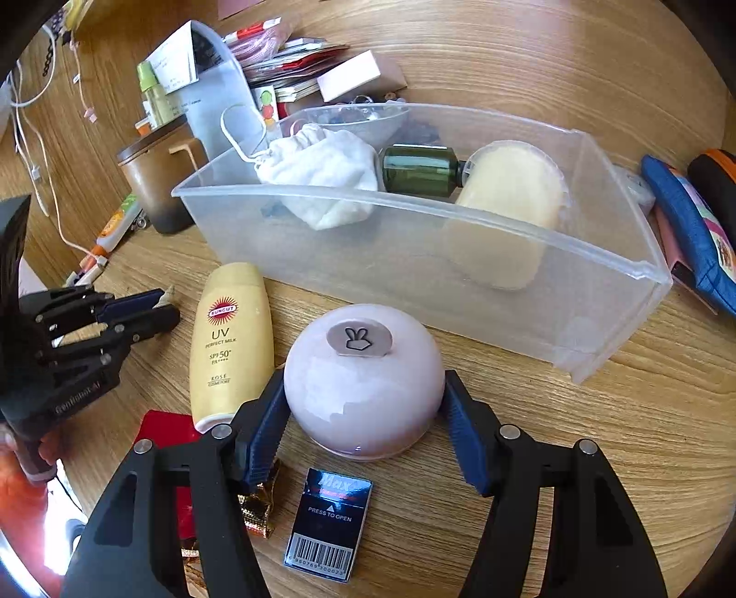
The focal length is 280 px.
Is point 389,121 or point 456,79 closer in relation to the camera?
point 389,121

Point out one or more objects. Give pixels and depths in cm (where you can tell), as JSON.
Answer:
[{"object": "round pinkish jar", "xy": [364, 380], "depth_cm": 8.7}, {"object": "white cloth pouch", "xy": [322, 177], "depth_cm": 17.7}, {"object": "clear plastic bin", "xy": [460, 276]}, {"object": "cream tube", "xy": [506, 207], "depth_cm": 11.2}, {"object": "dark green bottle", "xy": [421, 170], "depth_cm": 19.1}, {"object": "small dark staple box", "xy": [329, 522], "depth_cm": 8.7}]

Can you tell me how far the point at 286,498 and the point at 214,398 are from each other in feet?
0.176

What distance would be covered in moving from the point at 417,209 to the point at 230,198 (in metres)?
0.097

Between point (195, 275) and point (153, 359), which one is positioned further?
point (195, 275)

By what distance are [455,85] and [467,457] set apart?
1.134 ft

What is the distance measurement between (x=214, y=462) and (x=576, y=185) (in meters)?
0.267

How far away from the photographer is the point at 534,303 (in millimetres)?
95

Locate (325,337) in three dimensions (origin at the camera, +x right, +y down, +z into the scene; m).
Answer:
(-0.014, 0.011, 0.100)

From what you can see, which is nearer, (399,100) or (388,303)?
(388,303)

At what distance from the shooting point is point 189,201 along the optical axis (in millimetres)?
145

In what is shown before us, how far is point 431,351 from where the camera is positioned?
0.326 ft

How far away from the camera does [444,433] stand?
11.1 centimetres

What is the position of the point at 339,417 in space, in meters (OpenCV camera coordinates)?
(-0.007, 0.035, 0.084)

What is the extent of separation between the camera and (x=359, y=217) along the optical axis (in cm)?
10.3

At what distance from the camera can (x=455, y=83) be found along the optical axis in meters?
0.236

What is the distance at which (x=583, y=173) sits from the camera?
0.145 m

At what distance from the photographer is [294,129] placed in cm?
21.9
